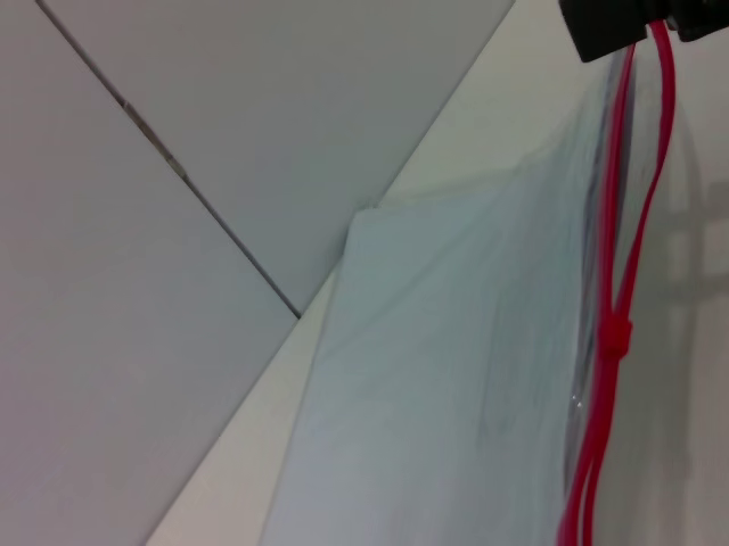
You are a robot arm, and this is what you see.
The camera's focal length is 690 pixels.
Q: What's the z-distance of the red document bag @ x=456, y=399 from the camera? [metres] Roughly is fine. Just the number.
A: 0.34
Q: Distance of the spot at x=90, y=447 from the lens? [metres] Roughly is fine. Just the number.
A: 0.36
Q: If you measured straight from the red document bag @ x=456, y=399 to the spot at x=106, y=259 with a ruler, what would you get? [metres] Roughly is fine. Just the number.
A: 0.19
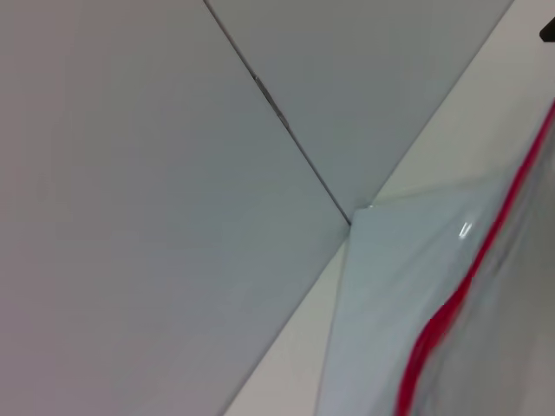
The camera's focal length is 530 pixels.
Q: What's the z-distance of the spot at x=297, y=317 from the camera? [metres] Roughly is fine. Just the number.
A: 0.45
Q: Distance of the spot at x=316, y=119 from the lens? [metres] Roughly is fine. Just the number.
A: 0.45
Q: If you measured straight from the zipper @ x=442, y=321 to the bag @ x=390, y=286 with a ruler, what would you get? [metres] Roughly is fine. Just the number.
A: 0.06
